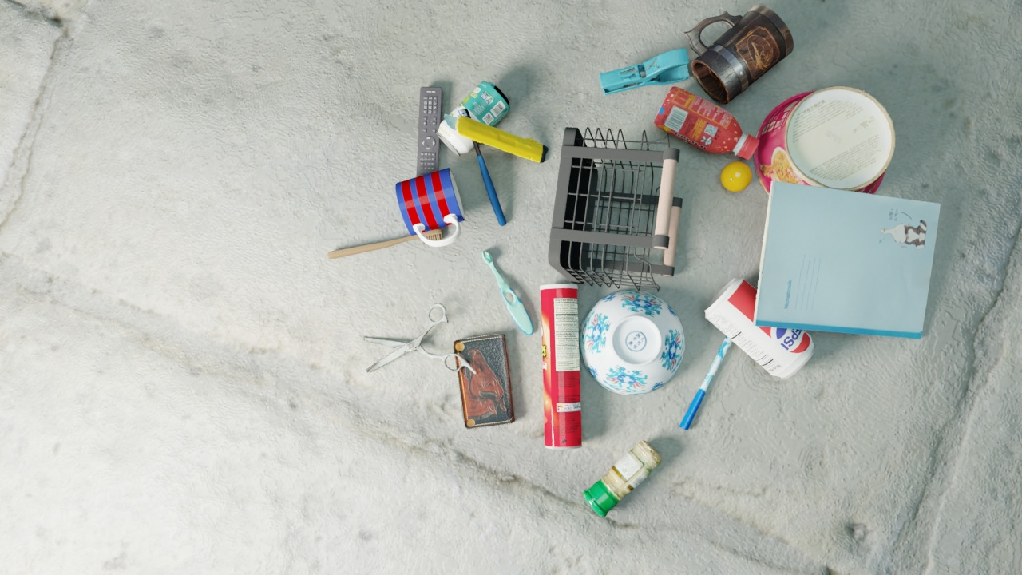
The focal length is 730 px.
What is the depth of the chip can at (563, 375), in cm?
97.8
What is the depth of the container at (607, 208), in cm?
90.0
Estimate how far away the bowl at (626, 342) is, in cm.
96.1
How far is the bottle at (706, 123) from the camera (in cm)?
98.6
